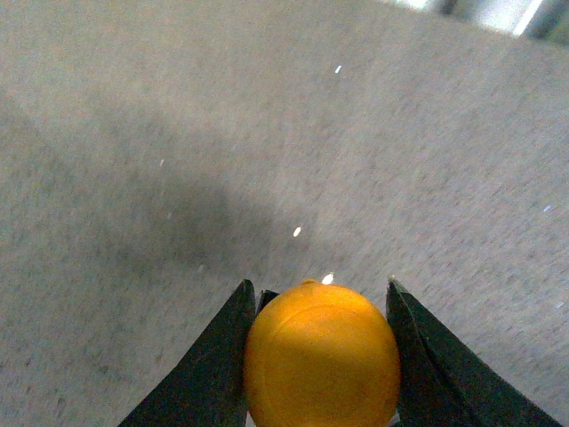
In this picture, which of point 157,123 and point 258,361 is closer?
point 258,361

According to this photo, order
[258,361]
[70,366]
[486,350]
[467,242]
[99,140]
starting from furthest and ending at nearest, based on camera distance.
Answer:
[99,140] > [467,242] > [486,350] > [70,366] > [258,361]

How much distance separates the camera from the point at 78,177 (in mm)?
325

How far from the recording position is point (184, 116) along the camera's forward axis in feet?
1.230

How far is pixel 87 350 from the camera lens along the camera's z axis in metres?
0.241

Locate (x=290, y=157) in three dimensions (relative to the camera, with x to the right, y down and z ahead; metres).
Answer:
(0.006, -0.061, 0.351)

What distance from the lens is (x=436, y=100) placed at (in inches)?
16.13

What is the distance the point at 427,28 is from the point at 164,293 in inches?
19.20

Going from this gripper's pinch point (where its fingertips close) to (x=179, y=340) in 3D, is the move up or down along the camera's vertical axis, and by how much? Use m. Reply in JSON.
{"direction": "down", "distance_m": 0.065}

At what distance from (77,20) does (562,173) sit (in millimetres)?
601

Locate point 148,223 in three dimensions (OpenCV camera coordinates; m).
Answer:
(-0.115, 0.004, 0.302)

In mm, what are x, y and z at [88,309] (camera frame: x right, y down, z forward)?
(-142, 66, 256)

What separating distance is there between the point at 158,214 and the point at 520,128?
39.5 cm

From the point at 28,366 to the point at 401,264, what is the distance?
11.02 inches

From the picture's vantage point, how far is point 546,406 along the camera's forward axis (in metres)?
0.239

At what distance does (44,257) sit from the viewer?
275 millimetres

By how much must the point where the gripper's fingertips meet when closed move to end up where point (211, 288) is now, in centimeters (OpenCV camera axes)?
(-6.5, 3.2, 17.1)

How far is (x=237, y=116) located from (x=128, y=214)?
153 millimetres

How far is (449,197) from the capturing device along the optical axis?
0.334 m

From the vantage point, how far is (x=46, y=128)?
13.96 inches

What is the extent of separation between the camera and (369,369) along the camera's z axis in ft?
0.252

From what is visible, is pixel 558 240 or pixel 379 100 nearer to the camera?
pixel 558 240

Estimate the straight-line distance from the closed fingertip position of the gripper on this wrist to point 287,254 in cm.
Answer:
19.1

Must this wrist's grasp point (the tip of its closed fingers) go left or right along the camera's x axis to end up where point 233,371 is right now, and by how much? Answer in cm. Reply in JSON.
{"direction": "left", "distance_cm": 1.8}

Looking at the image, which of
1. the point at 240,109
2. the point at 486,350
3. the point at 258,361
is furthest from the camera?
the point at 240,109

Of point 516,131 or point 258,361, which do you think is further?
point 516,131

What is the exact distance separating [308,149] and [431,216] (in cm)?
13.4
